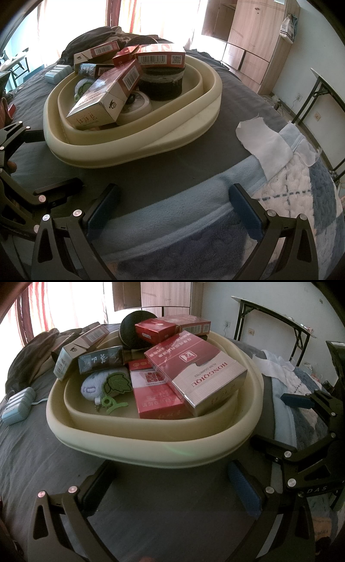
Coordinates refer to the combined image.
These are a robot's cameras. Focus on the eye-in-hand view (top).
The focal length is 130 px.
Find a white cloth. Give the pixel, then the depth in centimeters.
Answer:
(265,142), 15.0 centimeters

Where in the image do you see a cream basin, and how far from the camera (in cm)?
[151, 142], 10.3 cm

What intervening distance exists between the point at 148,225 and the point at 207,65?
220 mm

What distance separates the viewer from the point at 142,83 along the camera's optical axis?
15.2 centimetres

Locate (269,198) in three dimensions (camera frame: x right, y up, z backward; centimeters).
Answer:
(10.1, -5.2, -10.7)

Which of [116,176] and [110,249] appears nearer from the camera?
[110,249]

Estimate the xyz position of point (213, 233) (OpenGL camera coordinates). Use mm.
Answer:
(33, -69, -92)

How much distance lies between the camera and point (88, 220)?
0.06m

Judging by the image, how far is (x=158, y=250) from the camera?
82 mm

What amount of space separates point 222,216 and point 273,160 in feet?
0.33

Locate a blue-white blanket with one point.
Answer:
(291, 193)

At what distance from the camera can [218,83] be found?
0.15m

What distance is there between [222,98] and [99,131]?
7.63 inches

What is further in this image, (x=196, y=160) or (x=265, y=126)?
(x=265, y=126)

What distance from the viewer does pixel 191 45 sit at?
1649 millimetres

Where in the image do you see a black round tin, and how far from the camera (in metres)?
[162, 86], 0.152 metres

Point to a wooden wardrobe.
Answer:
(254, 32)

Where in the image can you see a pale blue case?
[57,73]

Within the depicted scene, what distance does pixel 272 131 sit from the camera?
0.537 ft

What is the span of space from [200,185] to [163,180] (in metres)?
0.03

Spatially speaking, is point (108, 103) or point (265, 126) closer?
point (108, 103)

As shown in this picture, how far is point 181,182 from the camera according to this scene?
0.12 metres

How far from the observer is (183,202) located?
4.23 inches
